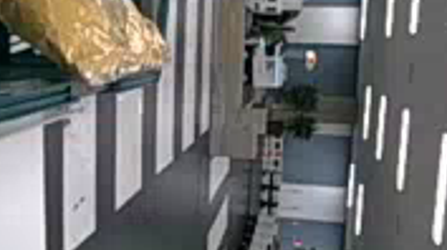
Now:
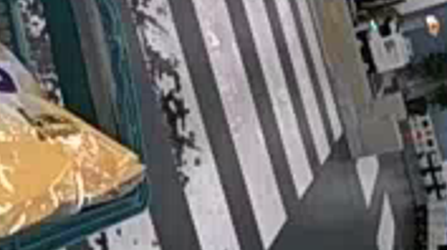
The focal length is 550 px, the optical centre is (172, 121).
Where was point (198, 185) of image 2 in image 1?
[76, 131]
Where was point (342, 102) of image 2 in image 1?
[215, 101]
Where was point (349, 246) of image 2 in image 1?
[185, 230]
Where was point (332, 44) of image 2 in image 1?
[223, 46]
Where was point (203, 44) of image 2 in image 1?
hidden
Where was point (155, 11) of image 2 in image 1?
out of view
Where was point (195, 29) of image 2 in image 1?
out of view
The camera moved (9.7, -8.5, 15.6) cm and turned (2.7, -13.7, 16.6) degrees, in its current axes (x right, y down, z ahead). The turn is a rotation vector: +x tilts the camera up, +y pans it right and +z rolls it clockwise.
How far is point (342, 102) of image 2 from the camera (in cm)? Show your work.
Same point in image 1: (215, 101)
Lens distortion: small
With the camera's turn undone = (215, 101) rotated by (-2.7, 13.7, -16.6) degrees = (346, 95)
Disparity in y = 95 − 102 = -7 px, too small to triangulate
Depth ≈ 631.3 cm
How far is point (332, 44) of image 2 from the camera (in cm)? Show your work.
Same point in image 1: (223, 46)
Lens distortion: small
With the camera's turn undone = (223, 46) rotated by (-2.7, 13.7, -16.6) degrees = (337, 38)
Disparity in y = 38 − 44 = -6 px, too small to triangulate
Depth ≈ 656.5 cm
